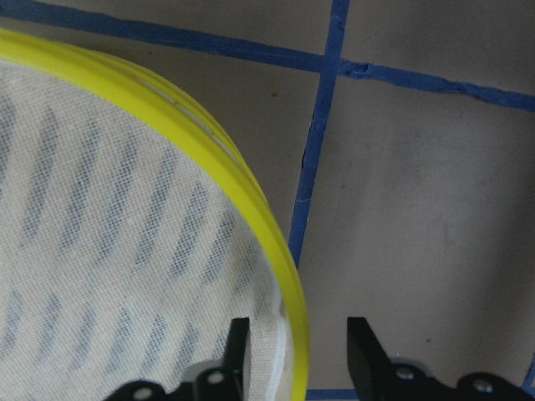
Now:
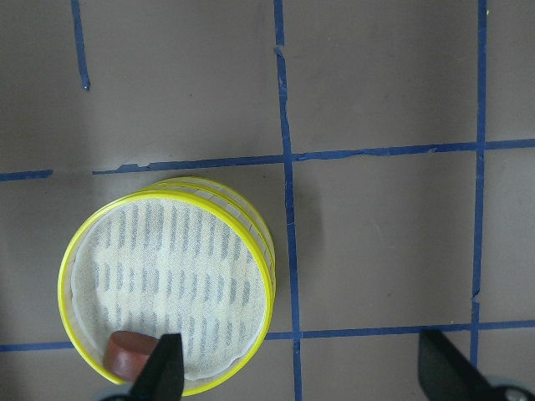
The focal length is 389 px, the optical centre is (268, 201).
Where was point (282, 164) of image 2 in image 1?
[316, 77]
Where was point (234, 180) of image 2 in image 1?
[208, 89]
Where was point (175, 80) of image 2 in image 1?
out of view
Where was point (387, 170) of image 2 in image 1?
[493, 133]
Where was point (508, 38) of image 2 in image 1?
out of view
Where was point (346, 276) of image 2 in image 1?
[374, 305]
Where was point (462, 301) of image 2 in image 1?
[523, 356]
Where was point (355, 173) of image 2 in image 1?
[442, 126]
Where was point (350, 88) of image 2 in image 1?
out of view
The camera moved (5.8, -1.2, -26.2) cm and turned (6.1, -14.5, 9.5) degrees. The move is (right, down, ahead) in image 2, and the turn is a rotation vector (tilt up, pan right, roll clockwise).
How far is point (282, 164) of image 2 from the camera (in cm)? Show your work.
In image 1: (316, 77)
Lens distortion: small
Corrected for the turn = (316, 77) rotated by (-6.1, 14.5, -9.5) degrees = (399, 101)
Parallax in x = 399 - 282 = 117 px
Pixels from centre = 399 - 268 = 131 px
Depth = (focal length * move right - pixels from centre * move ahead) / parallax = (389 * 5.8 - 131 * (-26.2)) / 117 = (2256.2 - (-3432.2)) / 117 = 5688.4 / 117 = 48.6 cm
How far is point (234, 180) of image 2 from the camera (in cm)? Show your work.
In image 1: (208, 89)
Lens distortion: small
Corrected for the turn = (208, 89) rotated by (-6.1, 14.5, -9.5) degrees = (293, 137)
Parallax in x = 293 - 234 = 59 px
Pixels from centre = 293 - 268 = 25 px
Depth = (focal length * move right - pixels from centre * move ahead) / parallax = (389 * 5.8 - 25 * (-26.2)) / 59 = (2256.2 - (-655)) / 59 = 2911.2 / 59 = 49.3 cm
